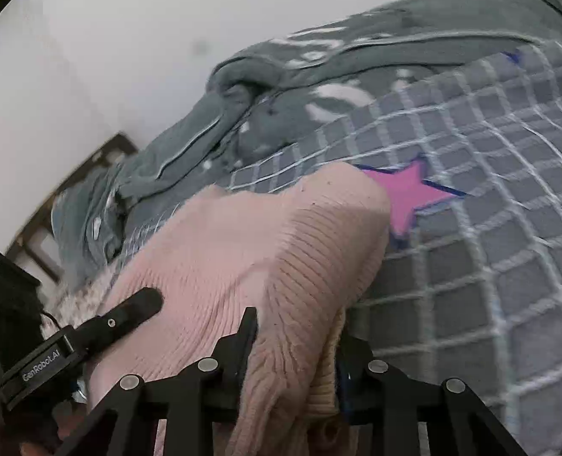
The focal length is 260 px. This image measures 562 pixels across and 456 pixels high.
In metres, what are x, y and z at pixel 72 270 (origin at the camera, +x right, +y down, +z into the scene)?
(-0.691, 0.123, 0.658)

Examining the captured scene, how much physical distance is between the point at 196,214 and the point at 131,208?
19.46 inches

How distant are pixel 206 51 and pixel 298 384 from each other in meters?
0.94

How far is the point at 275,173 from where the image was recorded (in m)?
0.39

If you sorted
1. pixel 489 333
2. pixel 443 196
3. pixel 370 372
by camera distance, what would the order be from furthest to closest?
pixel 443 196
pixel 489 333
pixel 370 372

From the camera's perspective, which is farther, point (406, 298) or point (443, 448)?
point (406, 298)

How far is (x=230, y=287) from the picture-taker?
140 millimetres

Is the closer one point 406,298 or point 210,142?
point 406,298

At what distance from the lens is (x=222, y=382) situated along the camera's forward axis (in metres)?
0.07

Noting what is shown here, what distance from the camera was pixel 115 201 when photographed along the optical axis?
560mm

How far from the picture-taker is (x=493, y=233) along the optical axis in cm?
13.5

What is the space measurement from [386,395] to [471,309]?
0.311 ft

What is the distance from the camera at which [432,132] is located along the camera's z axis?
0.25 meters

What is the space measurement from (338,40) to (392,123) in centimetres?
23.4

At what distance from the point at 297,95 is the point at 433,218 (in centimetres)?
28.5

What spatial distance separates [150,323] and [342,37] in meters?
0.50

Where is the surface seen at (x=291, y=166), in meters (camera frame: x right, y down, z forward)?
(0.014, -0.087, 0.367)

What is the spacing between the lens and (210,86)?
1.414ft

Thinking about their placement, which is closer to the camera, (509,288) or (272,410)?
(272,410)

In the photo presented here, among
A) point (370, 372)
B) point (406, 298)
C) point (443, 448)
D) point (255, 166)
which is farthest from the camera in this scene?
point (255, 166)

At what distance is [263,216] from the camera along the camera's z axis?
0.18 meters

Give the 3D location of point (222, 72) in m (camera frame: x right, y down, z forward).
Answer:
(-0.104, -0.274, 0.393)

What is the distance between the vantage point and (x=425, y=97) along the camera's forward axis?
25.6cm
